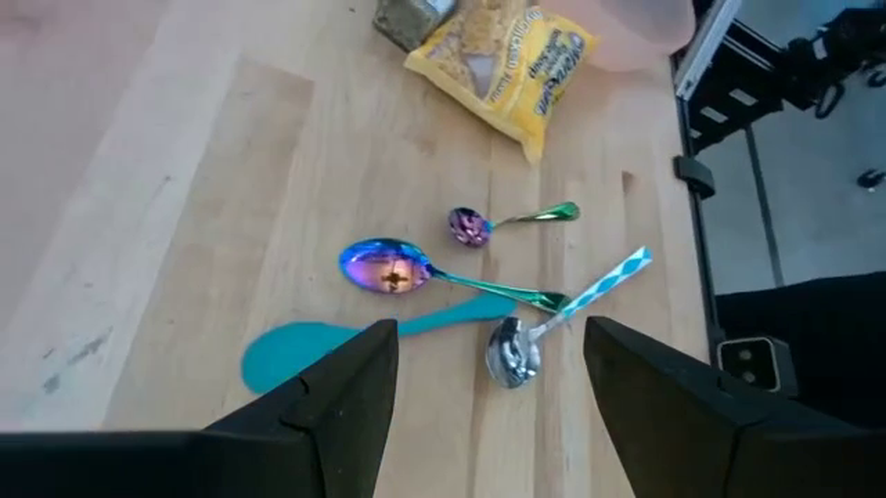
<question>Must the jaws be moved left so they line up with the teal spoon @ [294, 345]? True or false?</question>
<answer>true</answer>
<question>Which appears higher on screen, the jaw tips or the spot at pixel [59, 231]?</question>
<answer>the spot at pixel [59, 231]</answer>
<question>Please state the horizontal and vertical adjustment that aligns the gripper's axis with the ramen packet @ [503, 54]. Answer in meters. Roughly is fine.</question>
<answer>0.03 meters right, 0.08 meters up</answer>
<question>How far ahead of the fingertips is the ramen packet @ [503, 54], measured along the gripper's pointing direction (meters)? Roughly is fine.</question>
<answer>0.26 meters</answer>
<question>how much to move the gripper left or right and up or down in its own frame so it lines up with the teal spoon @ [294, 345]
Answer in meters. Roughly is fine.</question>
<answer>0.09 meters left, 0.07 meters down</answer>
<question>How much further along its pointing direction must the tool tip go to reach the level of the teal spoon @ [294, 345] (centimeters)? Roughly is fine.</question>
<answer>11 centimeters</answer>
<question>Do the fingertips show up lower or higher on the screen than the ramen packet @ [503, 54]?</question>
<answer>lower</answer>
